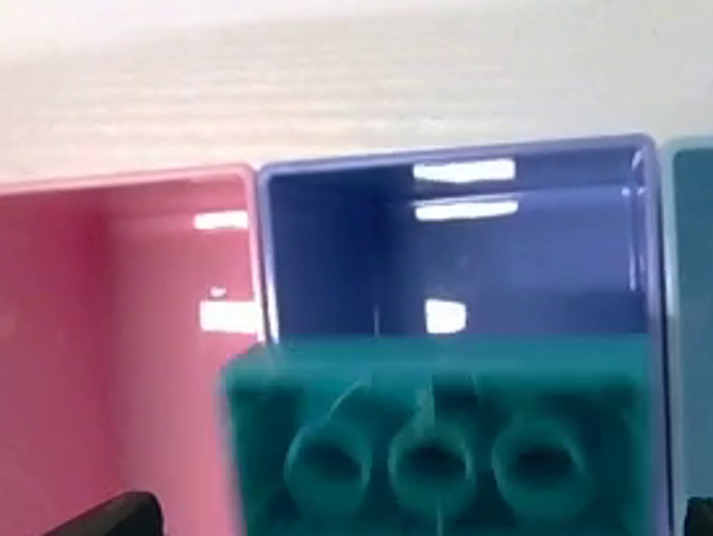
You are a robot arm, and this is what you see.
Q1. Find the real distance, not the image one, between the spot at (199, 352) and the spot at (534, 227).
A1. About 9.4 cm.

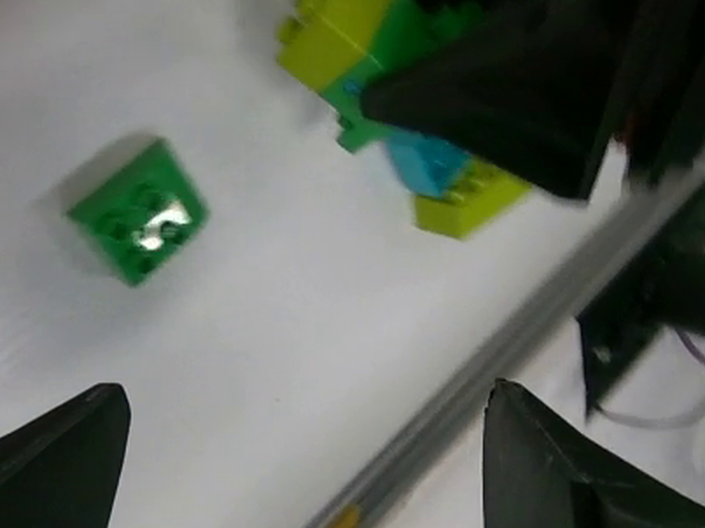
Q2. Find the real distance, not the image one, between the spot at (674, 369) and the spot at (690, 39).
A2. About 58.6 cm.

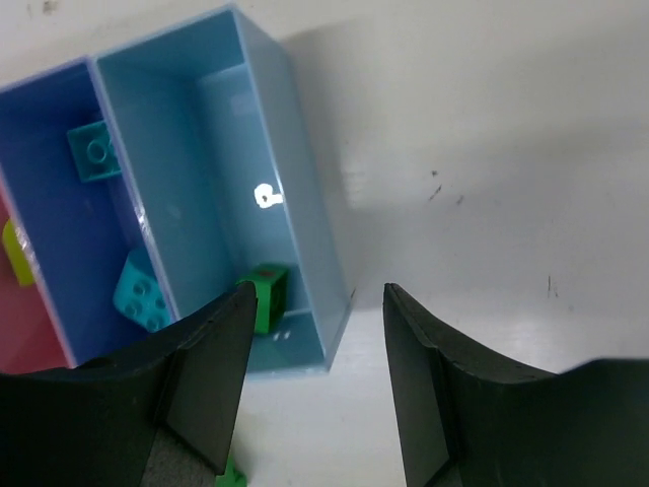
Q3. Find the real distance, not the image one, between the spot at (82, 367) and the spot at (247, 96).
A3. About 19.9 cm.

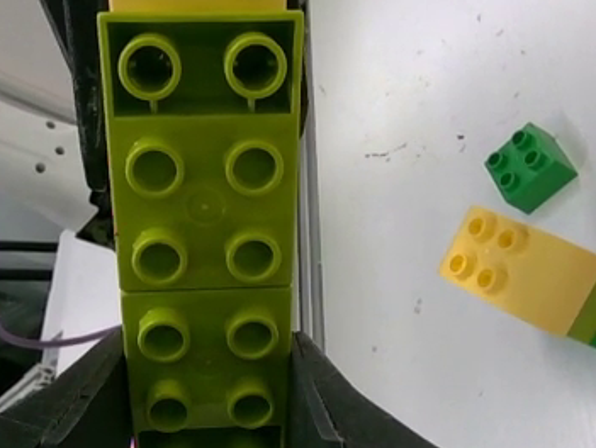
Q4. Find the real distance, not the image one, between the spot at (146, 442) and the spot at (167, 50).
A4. About 7.7 cm.

